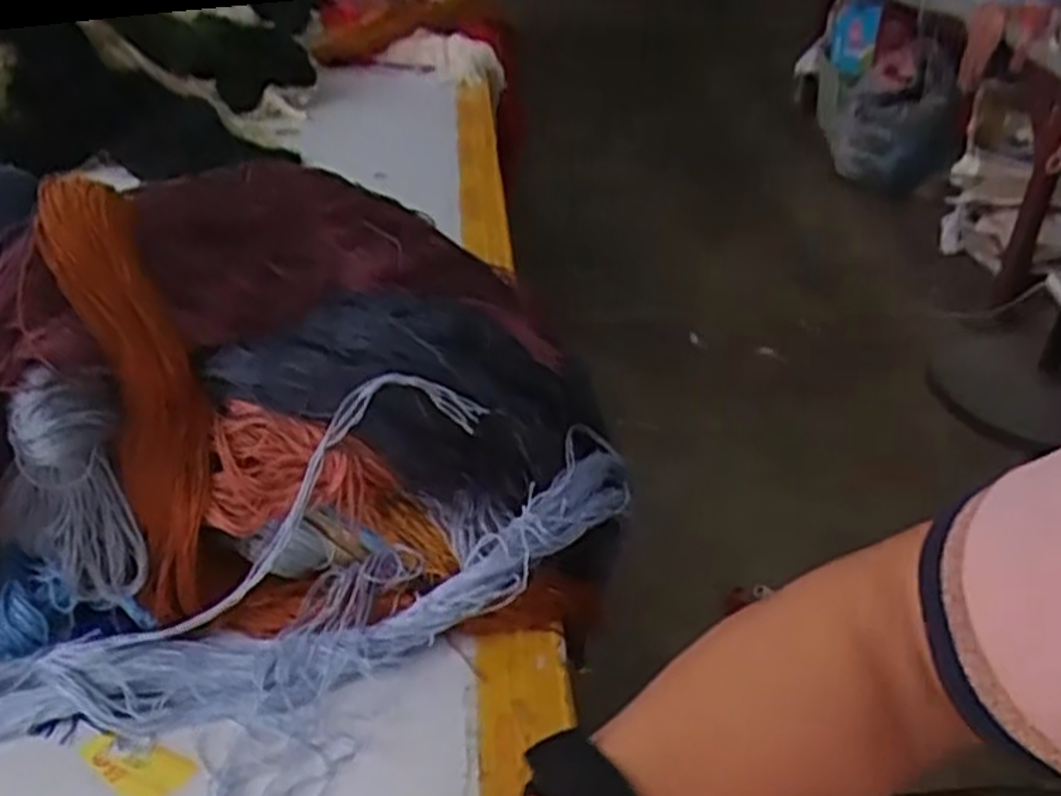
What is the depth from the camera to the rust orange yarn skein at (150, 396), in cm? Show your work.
Edge pixels: (65, 175), (198, 609)
True size across the line of sight ≈ 21.5 cm
Size in the image = √((198 - 65)² + (609 - 175)²) = 454 px
Focal length ≈ 910 px
Distance = focal length · true size / size in the image = 910 · 21.5 / 454 = 43.1 cm
